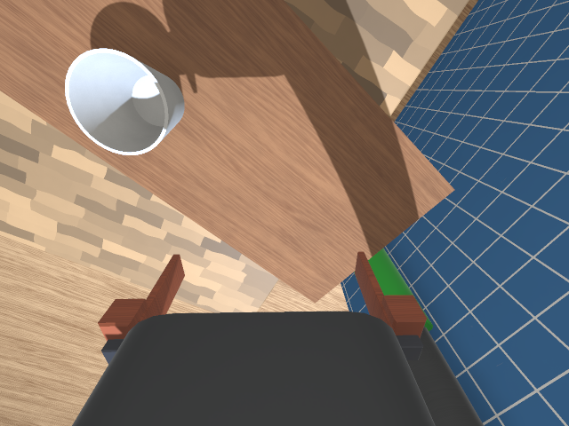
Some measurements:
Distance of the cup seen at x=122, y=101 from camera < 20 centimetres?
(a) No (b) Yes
(a)
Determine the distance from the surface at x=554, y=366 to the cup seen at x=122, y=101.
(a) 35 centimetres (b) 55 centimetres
(b)
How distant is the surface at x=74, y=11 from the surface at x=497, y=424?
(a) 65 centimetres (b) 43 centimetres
(a)
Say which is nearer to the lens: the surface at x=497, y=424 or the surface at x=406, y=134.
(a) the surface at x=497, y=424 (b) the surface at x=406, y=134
(a)
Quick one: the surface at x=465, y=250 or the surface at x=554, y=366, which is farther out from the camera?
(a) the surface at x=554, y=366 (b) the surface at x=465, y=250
(b)
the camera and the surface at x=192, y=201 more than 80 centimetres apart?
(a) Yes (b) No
(b)
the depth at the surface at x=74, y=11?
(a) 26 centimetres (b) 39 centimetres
(a)
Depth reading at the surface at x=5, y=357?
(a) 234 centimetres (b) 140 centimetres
(b)
